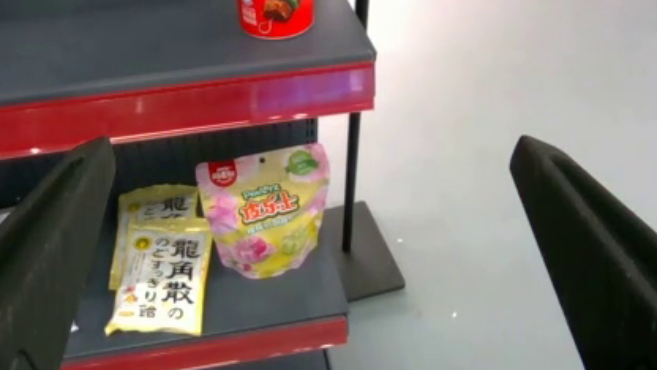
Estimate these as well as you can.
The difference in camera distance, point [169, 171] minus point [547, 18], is -148 cm.
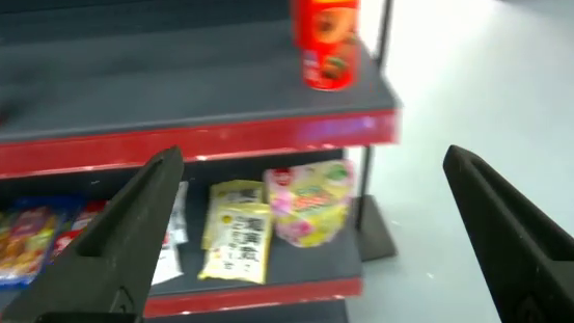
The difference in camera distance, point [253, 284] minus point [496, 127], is -116 cm.
